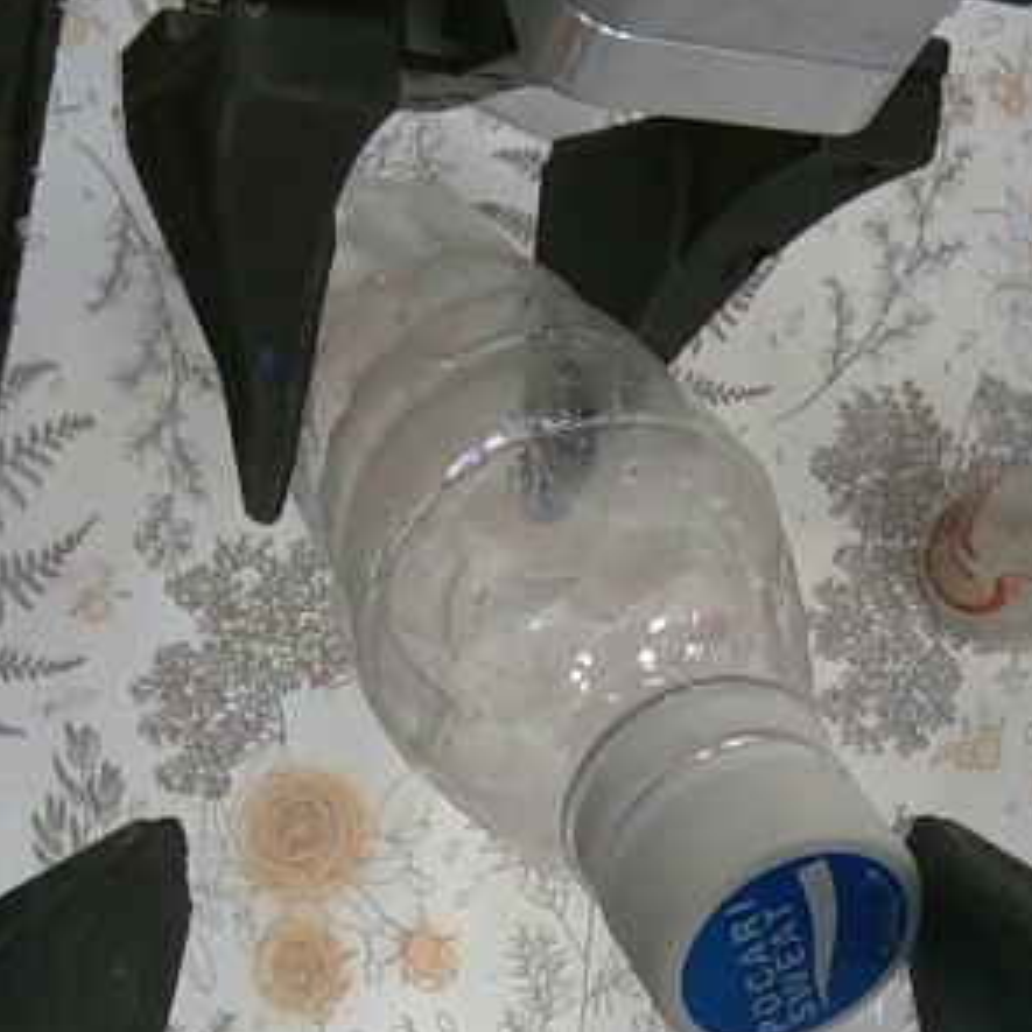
> For the labelled bottle at (547,536), is its width over 10 centimetres? Reply YES or NO.
NO
> Need depth of the labelled bottle at (547,536) from the camera. Tell me briefly.
Roughly 16.5 centimetres from the viewpoint.
